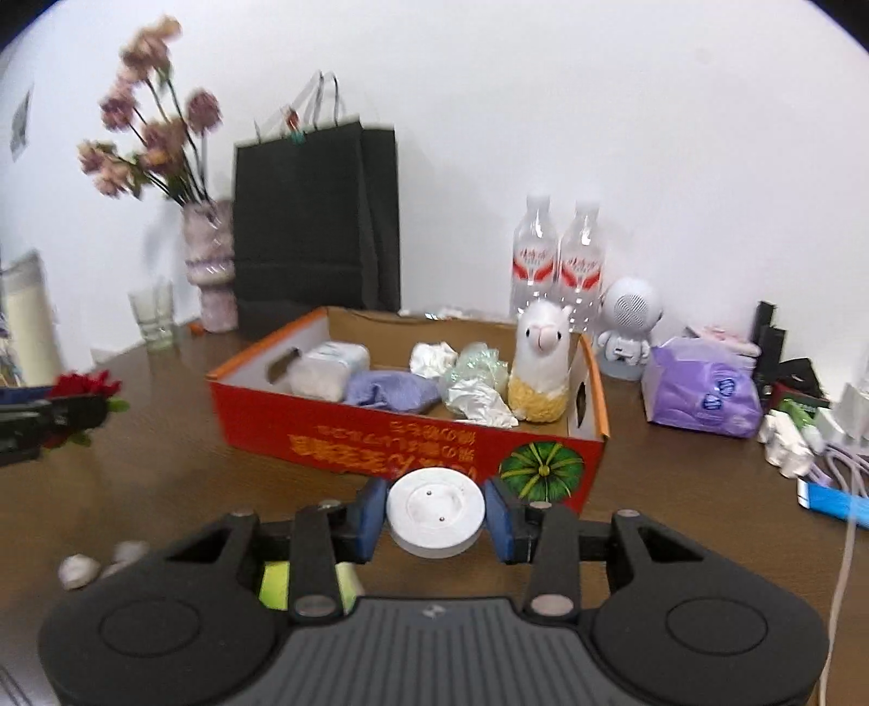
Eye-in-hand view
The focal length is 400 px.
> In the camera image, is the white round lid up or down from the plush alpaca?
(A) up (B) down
(B) down
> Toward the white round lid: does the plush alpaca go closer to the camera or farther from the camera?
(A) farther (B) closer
(B) closer
